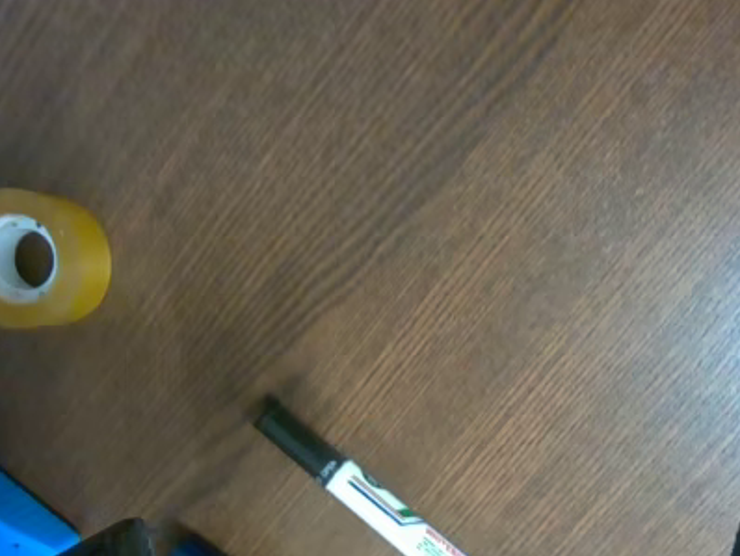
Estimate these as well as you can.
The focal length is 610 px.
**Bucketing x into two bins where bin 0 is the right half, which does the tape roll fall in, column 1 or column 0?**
column 1

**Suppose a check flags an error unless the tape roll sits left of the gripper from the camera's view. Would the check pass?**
yes

